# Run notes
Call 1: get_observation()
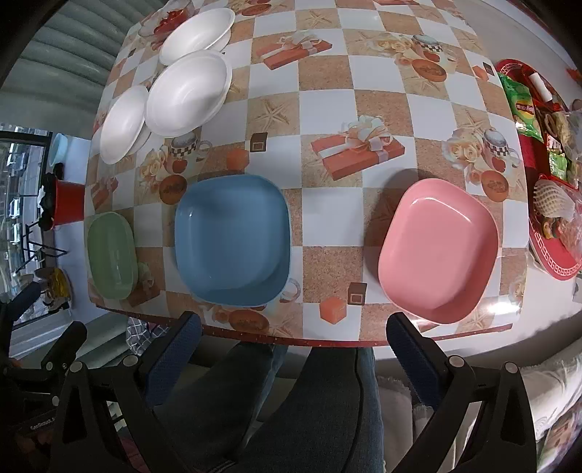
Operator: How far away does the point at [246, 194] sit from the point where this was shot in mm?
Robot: about 227 mm
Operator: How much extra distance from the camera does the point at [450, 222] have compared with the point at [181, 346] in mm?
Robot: about 109 mm
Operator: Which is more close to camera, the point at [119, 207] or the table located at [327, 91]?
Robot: the table located at [327, 91]
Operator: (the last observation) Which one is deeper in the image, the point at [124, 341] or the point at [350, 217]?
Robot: the point at [124, 341]
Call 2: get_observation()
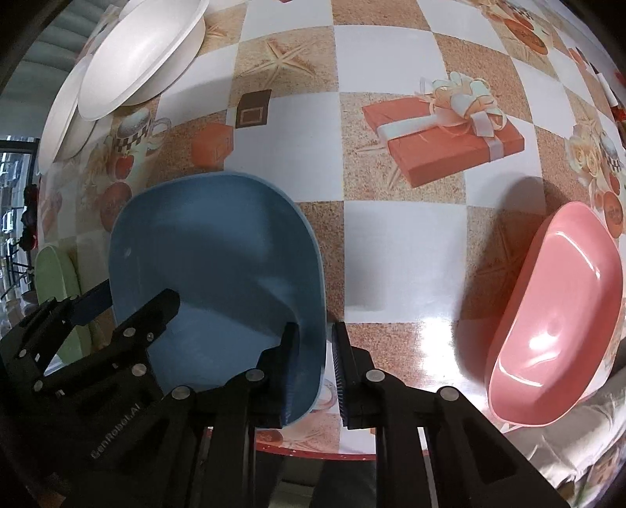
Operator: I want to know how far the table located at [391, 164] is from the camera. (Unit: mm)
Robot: about 111 mm
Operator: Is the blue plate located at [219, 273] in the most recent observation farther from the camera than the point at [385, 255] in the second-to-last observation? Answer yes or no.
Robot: no
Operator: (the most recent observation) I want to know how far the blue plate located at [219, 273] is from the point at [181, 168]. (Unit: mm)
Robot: about 74 mm
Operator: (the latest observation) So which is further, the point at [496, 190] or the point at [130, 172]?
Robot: the point at [130, 172]
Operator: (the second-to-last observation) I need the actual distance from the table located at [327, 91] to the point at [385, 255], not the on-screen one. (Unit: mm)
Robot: about 190 mm
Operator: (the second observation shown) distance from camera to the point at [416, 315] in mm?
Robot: about 120 mm
